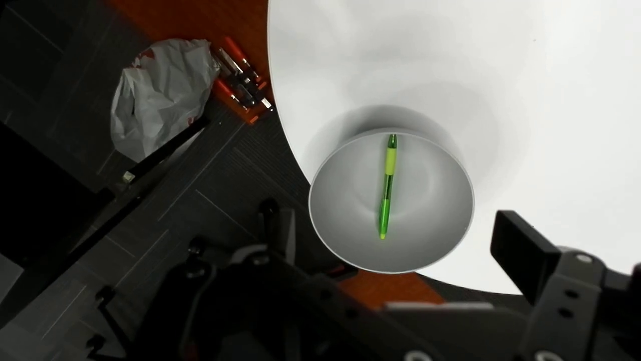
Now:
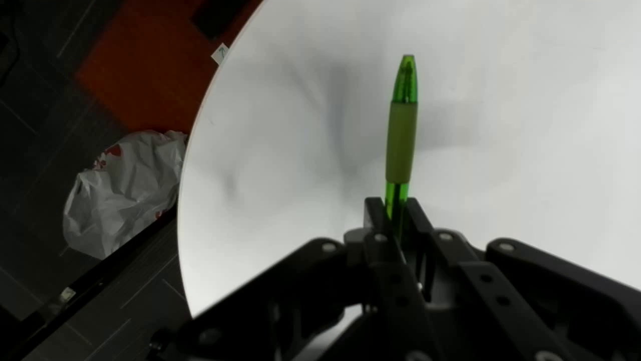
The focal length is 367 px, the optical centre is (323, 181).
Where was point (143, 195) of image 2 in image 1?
[179, 96]
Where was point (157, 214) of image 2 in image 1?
[189, 121]
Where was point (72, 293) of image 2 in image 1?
[132, 176]
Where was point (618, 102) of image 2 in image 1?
out of view
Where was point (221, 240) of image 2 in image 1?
[307, 30]
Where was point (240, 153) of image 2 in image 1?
out of view
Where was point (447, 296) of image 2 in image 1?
on the gripper
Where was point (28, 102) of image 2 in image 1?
[52, 19]
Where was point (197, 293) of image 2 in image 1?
[284, 85]
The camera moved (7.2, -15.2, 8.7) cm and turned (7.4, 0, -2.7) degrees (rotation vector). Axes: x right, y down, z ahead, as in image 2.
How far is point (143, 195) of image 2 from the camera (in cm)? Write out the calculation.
Match in image 1: (179, 96)
Lens distortion: small
With the camera's turn undone = (179, 96) rotated by (-7.4, 0, 2.7) degrees = (185, 138)
Shift in y = 138 − 195 = -57 px
Pixels from centre = 138 − 181 = -43 px
Depth = (focal length × move down − pixels from centre × move ahead) ÷ shift = (367 × (-15.2) − (-43) × 8.7) ÷ (-57) = (-5578.4 − (-374.1)) ÷ (-57) = -5204.3 ÷ (-57) = 91.3 cm
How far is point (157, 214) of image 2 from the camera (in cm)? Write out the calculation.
Match in image 1: (189, 121)
Lens distortion: small
With the camera's turn undone = (189, 121) rotated by (-7.4, 0, 2.7) degrees = (193, 163)
Shift in y = 163 − 214 = -51 px
Pixels from centre = 163 − 181 = -18 px
Depth = (focal length × move down − pixels from centre × move ahead) ÷ shift = (367 × (-15.2) − (-18) × 8.7) ÷ (-51) = (-5578.4 − (-156.6)) ÷ (-51) = -5421.8 ÷ (-51) = 106.3 cm
